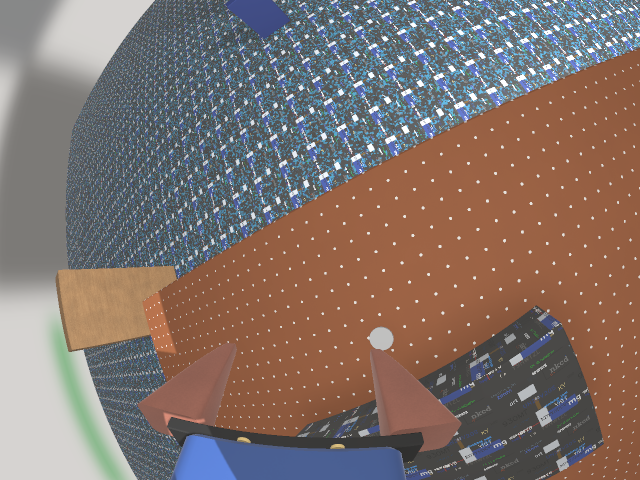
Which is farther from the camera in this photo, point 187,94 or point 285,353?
point 187,94

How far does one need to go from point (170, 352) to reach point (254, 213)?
3.149 feet

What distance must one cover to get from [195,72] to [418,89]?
1.517 meters

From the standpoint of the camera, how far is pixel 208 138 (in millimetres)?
1408

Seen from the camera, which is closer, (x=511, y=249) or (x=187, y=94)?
(x=511, y=249)

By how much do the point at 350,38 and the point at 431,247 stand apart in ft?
4.168

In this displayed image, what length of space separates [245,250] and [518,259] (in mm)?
227

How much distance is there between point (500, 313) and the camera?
0.156 metres

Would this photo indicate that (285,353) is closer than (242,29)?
Yes

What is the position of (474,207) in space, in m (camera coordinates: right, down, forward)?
(0.105, -0.022, 0.167)

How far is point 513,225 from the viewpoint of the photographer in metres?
0.154

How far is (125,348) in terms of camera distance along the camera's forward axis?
6.280 feet

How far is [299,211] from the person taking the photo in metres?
0.228

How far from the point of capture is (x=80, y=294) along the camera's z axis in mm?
930

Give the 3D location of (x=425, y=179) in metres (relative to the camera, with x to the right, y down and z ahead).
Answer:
(0.075, -0.043, 0.183)

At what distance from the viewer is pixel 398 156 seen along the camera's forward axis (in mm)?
192

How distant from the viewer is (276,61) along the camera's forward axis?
1.217 metres
